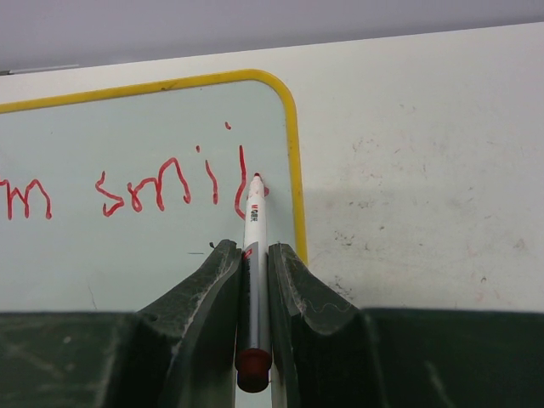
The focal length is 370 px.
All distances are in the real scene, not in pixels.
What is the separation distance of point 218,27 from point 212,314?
65.6 cm

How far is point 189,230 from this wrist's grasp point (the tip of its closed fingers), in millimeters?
93

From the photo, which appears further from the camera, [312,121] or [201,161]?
[312,121]

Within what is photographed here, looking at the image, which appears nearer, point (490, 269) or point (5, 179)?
point (5, 179)

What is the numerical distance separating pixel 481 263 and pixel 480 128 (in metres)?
0.186

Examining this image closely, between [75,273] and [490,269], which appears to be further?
[490,269]

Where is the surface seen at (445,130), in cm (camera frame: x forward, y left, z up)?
(46.4, -21.7, 9.2)

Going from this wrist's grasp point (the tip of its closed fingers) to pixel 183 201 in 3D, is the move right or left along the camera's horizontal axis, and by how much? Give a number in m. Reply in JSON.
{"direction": "left", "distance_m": 0.048}

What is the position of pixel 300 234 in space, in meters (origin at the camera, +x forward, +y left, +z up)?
(0.214, -0.016, -0.017)

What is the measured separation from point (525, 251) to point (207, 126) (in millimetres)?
333

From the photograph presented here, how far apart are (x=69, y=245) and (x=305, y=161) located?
0.298m

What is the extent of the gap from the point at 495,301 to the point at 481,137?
0.682ft

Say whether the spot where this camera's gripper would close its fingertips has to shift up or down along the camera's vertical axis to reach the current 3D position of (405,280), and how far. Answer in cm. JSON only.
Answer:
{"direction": "down", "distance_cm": 5.7}

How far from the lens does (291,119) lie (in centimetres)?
20.1

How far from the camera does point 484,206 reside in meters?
0.395

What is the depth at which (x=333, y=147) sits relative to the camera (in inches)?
18.84

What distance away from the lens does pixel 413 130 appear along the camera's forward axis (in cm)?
47.3

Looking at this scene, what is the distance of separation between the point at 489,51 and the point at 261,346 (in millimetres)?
600

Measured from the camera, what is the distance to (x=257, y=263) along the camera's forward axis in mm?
129

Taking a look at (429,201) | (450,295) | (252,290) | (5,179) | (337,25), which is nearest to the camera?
(252,290)

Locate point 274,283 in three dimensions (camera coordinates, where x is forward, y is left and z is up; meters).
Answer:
(0.103, 0.000, -0.022)

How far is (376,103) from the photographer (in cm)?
51.2

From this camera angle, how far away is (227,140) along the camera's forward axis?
0.212 m

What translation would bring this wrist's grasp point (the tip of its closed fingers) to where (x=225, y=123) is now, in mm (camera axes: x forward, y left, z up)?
(61, 19, 64)

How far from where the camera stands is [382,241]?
0.391 metres

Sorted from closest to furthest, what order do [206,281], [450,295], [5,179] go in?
[206,281] < [5,179] < [450,295]

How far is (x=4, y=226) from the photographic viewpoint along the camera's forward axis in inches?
10.37
